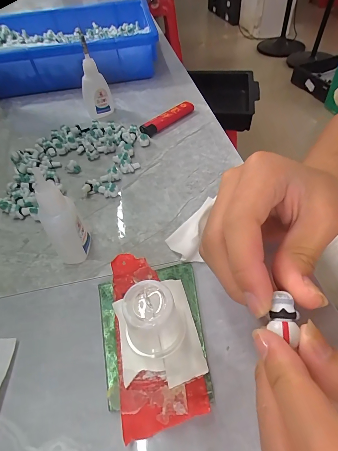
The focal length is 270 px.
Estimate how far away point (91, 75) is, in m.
0.318
